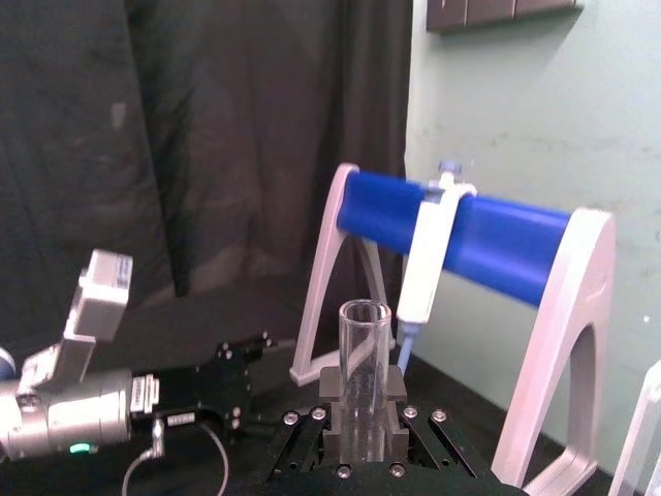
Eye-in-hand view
<question>depth from camera for the point at (378, 29)
(in centimeters)</question>
<answer>76.7 cm</answer>
<question>Estimate the distance from the camera to the point at (61, 156). (in centimeters)</question>
<answer>59.4 cm</answer>
<question>Estimate depth: the point at (391, 455). (in centimeters)</question>
<answer>13.9 cm</answer>
<question>How far does the point at (194, 260) lie from the point of view of this shot? (in centimeters)</question>
<answer>78.5 cm</answer>
<question>Can you measure the point at (378, 29) to the point at (468, 211)? (in centimeters)</question>
<answer>57.4 cm</answer>
<question>Quick check: how far is the point at (391, 455) from the point at (494, 274)? (in centimeters)</question>
<answer>21.7 cm</answer>
<question>camera to the point at (468, 211) distance pls
(in centimeters)</question>
<answer>34.1 cm</answer>
<question>Is the point at (494, 274) nearer the camera than the point at (134, 111) is?</question>
<answer>yes</answer>
